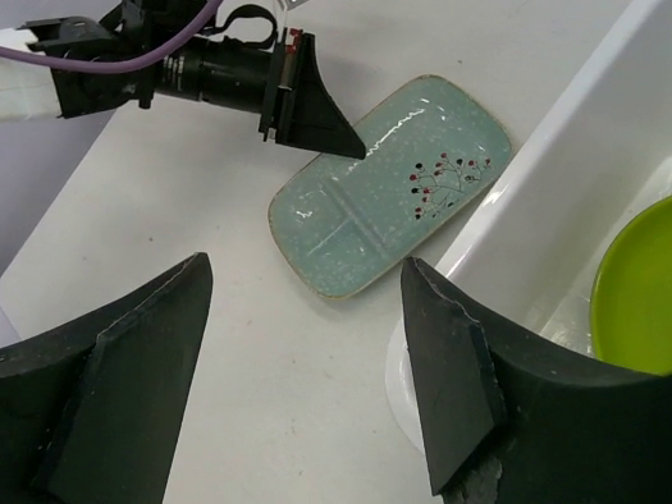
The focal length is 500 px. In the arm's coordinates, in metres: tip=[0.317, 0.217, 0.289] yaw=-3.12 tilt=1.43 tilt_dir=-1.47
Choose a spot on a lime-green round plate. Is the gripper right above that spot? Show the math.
Lime-green round plate: at (666, 280)
Going straight down, the gripper lands at: (497, 404)
Error right in the picture ~ 0.113 m
Error up in the picture ~ 0.043 m
Picture right, in the arm's axes = (cos(yaw), sin(yaw)) = (cos(-3.12), sin(-3.12)) = (-1.000, -0.022)
Picture up, in the arm's axes = (-sin(yaw), cos(yaw)) = (0.022, -1.000)
Move = error right * picture right + error up * picture up = 0.113 * (-1.000, -0.022) + 0.043 * (0.022, -1.000) = (-0.112, -0.045) m
New position = tip + move = (0.317, 0.217) + (-0.112, -0.045) = (0.205, 0.172) m
Length of the move = sqrt((-0.112)**2 + (-0.045)**2) = 0.121 m
Lined up (within 0.02 m)? 0.121 >= 0.02, so no
